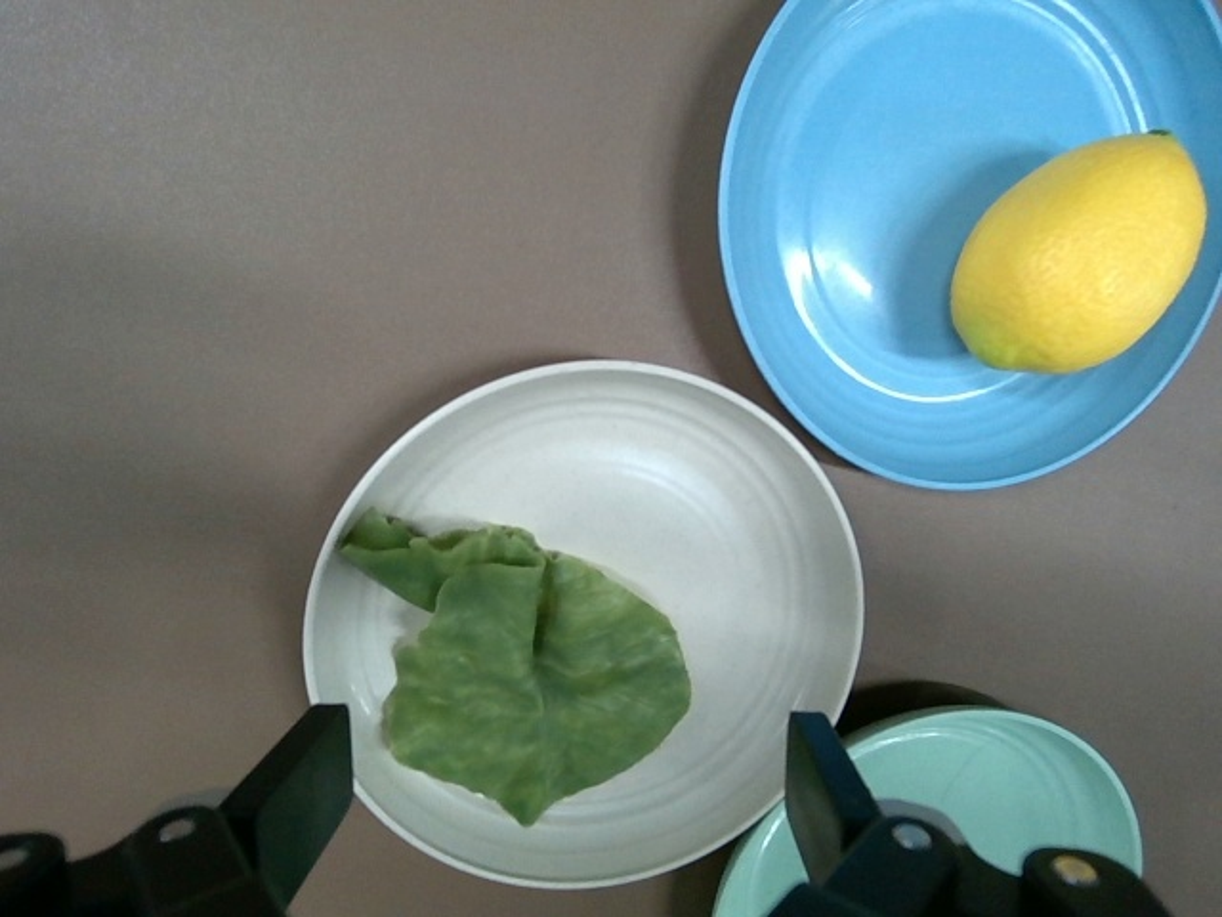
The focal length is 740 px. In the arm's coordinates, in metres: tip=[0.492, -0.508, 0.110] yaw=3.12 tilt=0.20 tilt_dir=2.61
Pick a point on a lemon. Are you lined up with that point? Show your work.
Lemon: at (1083, 253)
Spot straight below the gripper: (538, 595)
Error right in the image ≈ 0.167 m
Error up in the image ≈ 0.111 m
Image right, in the arm's axes = (cos(yaw), sin(yaw)) = (cos(3.12), sin(3.12)) = (-1.000, 0.022)
Image up, in the arm's axes = (-sin(yaw), cos(yaw)) = (-0.022, -1.000)
Move = error right × image right + error up × image up = 0.167 × (-1.000, 0.022) + 0.111 × (-0.022, -1.000) = (-0.169, -0.107) m
Target = tip + move = (0.492, -0.508) + (-0.169, -0.107) = (0.323, -0.615) m
Distance to move = √((-0.169)² + (-0.107)²) = 0.200 m
Lined up (within 0.02 m)? 0.200 ≥ 0.02, so no
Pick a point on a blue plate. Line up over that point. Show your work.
Blue plate: at (884, 123)
Spot straight below the gripper: (538, 595)
Error right in the image ≈ 0.128 m
Error up in the image ≈ 0.160 m
Image right, in the arm's axes = (cos(yaw), sin(yaw)) = (cos(3.12), sin(3.12)) = (-1.000, 0.022)
Image up, in the arm's axes = (-sin(yaw), cos(yaw)) = (-0.022, -1.000)
Move = error right × image right + error up × image up = 0.128 × (-1.000, 0.022) + 0.160 × (-0.022, -1.000) = (-0.132, -0.157) m
Target = tip + move = (0.492, -0.508) + (-0.132, -0.157) = (0.360, -0.665) m
Distance to move = √((-0.132)² + (-0.157)²) = 0.205 m
Lined up already (within 0.02 m)? 0.205 ≥ 0.02, so no
